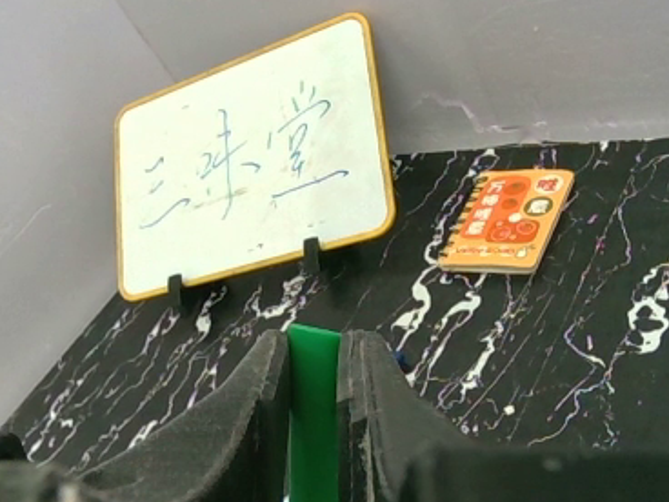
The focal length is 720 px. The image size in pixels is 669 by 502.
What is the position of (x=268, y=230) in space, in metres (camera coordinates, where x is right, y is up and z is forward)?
(-0.058, 0.018, 0.633)

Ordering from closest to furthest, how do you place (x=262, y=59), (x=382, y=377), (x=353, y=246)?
1. (x=382, y=377)
2. (x=353, y=246)
3. (x=262, y=59)

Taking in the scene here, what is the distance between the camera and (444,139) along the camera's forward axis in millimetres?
677

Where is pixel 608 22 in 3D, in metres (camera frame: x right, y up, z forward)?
(0.202, 0.168, 0.522)

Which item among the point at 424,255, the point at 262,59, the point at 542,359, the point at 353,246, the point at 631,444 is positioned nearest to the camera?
the point at 631,444

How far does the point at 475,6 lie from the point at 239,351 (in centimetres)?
34.2

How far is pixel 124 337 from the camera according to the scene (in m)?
0.71

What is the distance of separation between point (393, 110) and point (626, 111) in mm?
223

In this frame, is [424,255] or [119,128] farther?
[119,128]

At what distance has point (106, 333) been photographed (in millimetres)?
733

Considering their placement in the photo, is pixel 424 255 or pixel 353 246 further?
pixel 353 246

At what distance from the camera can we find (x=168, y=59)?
840 millimetres

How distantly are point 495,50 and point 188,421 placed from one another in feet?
1.83

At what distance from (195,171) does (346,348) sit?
0.59m

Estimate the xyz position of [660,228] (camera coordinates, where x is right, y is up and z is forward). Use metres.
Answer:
(0.218, 0.015, 0.469)

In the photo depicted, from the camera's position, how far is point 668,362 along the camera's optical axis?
39.4 cm

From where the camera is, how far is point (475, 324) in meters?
0.49

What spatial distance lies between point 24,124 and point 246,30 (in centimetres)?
24.6

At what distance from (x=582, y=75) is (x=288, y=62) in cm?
26.3

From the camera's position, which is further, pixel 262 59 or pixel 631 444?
pixel 262 59

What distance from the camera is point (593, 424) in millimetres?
390

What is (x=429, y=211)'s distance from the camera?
611 millimetres

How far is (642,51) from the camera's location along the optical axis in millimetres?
522
